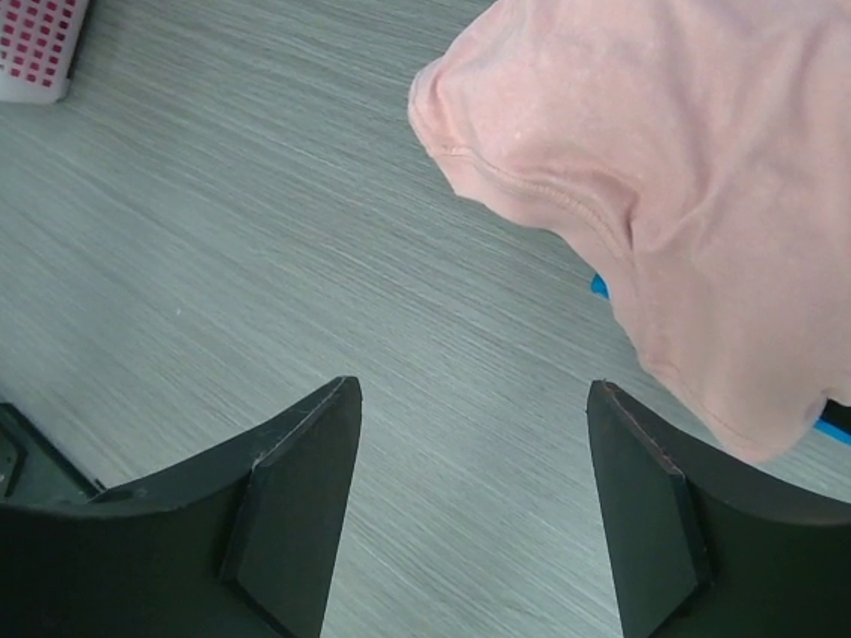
* **the pink cloth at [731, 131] left-right offset from the gripper axis:** right: 9.8 cm
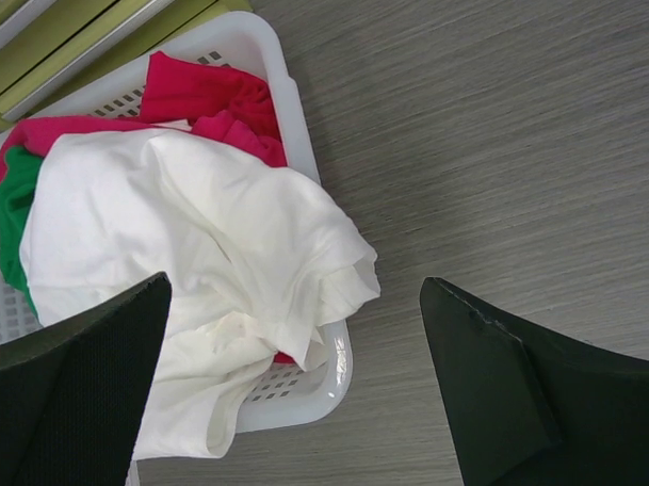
* **the white laundry basket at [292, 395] left-right offset from the gripper axis:** left: 0.6 cm
